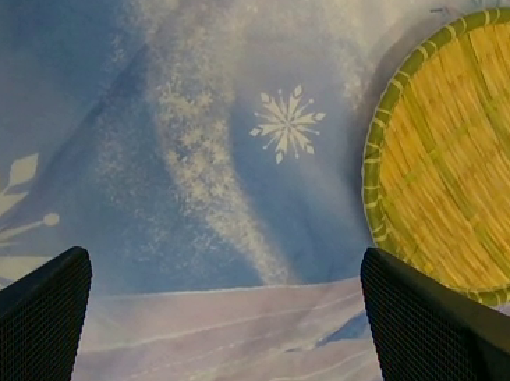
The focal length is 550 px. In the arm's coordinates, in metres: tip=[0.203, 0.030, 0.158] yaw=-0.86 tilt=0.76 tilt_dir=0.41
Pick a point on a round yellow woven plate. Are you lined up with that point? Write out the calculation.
Round yellow woven plate: pixel (488, 164)
Where the gripper would land, going straight down: (152, 189)
Gap right in the picture ≈ 0.202 m
Gap up in the picture ≈ 0.008 m
Picture right, in the arm's axes = (cos(yaw), sin(yaw)) = (cos(-0.86), sin(-0.86)) = (0.652, -0.758)
Picture up, in the arm's axes = (-sin(yaw), cos(yaw)) = (0.758, 0.652)
Move = gap right × picture right + gap up × picture up = 0.202 × (0.652, -0.758) + 0.008 × (0.758, 0.652) = (0.138, -0.148) m
Goal = tip + move = (0.203, 0.030) + (0.138, -0.148) = (0.341, -0.118) m
Distance to move = √(0.138² + (-0.148)²) = 0.202 m
Lined up (within 0.02 m)? 0.202 ≥ 0.02, so no
